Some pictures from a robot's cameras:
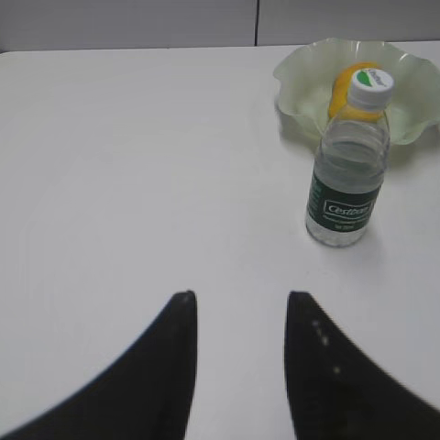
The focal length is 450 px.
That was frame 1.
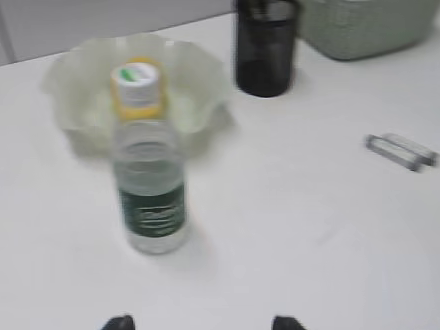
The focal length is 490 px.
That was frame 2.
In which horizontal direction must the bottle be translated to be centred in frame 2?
right

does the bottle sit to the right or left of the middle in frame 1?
right

